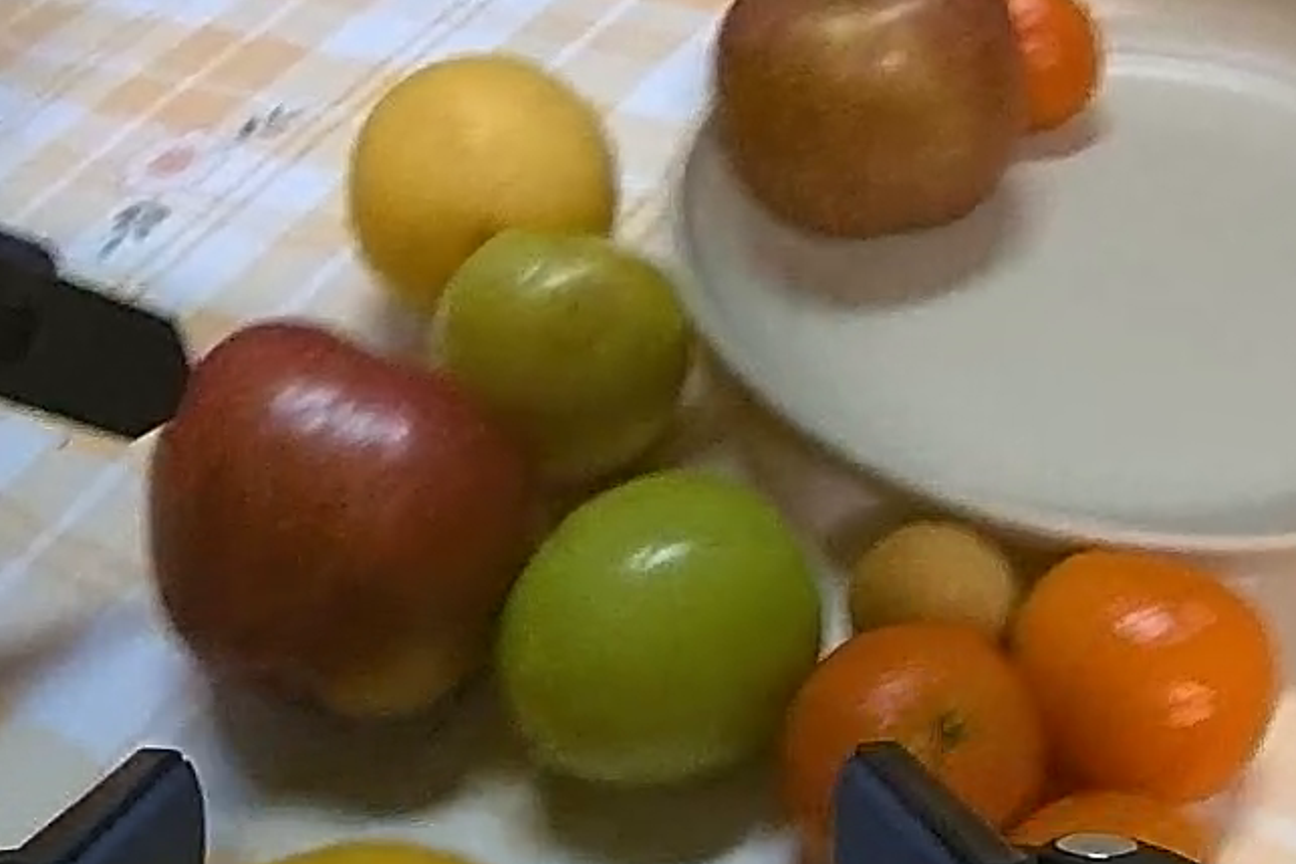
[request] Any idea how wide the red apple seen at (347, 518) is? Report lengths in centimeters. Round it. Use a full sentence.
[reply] The physical width of the red apple seen at (347, 518) comes out to 6cm.
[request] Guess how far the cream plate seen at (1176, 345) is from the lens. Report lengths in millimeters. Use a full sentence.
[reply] The depth of the cream plate seen at (1176, 345) is 276mm.
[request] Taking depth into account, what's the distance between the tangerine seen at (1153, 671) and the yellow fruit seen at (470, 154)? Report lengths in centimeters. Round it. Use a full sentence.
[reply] The Euclidean distance from the tangerine seen at (1153, 671) to the yellow fruit seen at (470, 154) measures 16cm.
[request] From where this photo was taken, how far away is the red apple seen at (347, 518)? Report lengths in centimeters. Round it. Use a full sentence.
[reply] From where the picture was taken, the red apple seen at (347, 518) is about 22cm away.
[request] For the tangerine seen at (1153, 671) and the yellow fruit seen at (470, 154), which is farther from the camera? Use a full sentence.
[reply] Comparing the yellow fruit seen at (470, 154) and the tangerine seen at (1153, 671), the more distant object is the yellow fruit.
